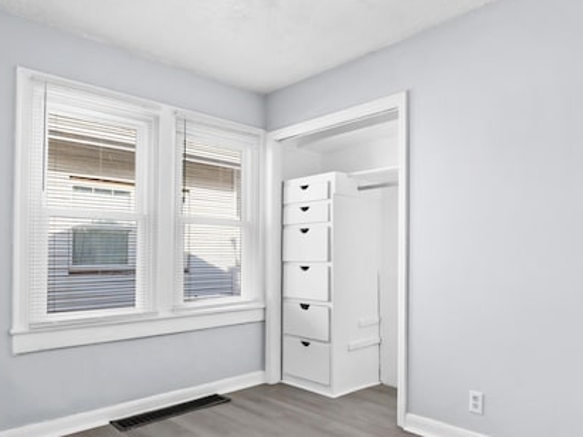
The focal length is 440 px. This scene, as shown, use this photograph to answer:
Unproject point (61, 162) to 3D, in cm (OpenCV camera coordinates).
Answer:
(-148, -35, 289)

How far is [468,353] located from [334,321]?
1154 mm

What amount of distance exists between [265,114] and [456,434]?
2930 mm

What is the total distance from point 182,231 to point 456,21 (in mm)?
2303

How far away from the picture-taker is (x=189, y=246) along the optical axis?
3.44 m

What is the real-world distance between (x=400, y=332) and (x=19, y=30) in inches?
116

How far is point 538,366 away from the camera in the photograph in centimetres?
217

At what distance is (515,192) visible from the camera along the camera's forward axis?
234 cm

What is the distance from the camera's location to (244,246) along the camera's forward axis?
383 centimetres

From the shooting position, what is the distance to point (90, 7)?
261cm

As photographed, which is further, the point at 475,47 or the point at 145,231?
the point at 145,231

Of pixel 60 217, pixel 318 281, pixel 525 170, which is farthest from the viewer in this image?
pixel 318 281

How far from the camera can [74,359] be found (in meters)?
2.72

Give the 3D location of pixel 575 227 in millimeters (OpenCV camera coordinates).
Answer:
(1386, 49, 2108)

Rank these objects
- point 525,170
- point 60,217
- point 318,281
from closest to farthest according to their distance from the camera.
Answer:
1. point 525,170
2. point 60,217
3. point 318,281

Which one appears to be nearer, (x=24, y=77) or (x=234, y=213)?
(x=24, y=77)

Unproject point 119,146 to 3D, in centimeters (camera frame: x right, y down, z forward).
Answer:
(-121, -50, 316)

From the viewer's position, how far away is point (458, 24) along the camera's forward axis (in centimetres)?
267

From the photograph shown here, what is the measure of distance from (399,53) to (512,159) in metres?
1.10

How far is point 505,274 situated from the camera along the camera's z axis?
2.34 metres

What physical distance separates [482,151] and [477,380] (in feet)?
4.28

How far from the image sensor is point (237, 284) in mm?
3798

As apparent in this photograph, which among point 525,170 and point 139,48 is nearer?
point 525,170
